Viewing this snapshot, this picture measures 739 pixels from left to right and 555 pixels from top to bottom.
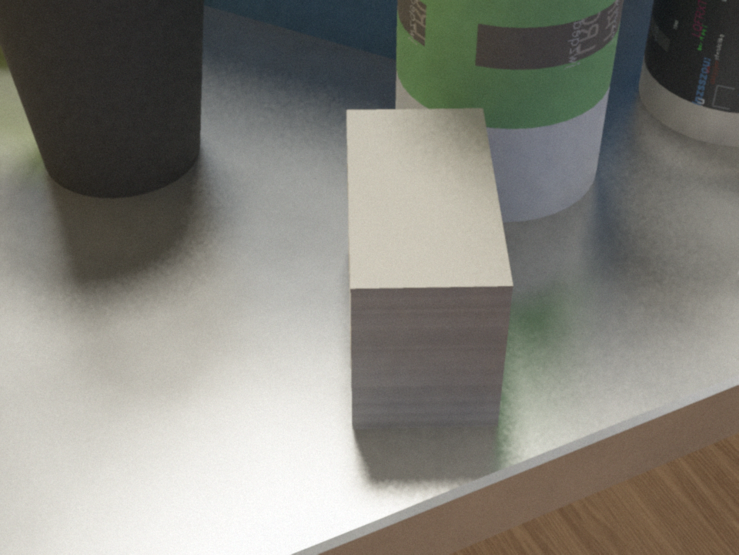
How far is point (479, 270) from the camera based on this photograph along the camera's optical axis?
1.070 feet

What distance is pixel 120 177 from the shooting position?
0.433 m

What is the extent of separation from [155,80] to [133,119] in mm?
16

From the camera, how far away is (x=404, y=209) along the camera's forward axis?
0.346 m

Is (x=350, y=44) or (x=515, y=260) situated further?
(x=350, y=44)

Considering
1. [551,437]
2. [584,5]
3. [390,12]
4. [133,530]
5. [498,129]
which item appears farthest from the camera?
[390,12]

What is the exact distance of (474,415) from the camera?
0.355 metres

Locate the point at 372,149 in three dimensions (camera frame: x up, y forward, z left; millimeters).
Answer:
(39, 367, -1)

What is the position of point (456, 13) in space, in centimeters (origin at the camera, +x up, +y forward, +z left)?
(8.3, 38.1, -2.7)

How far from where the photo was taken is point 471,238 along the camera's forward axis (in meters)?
0.336

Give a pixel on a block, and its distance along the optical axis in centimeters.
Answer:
(425, 270), 32.6 centimeters

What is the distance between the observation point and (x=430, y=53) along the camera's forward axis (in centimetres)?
39.8

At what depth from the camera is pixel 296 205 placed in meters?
0.437

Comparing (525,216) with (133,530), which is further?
(525,216)

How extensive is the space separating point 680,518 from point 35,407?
1251mm

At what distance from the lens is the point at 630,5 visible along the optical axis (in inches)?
21.44

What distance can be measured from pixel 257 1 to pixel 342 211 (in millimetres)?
140

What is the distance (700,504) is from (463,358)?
49.38 inches
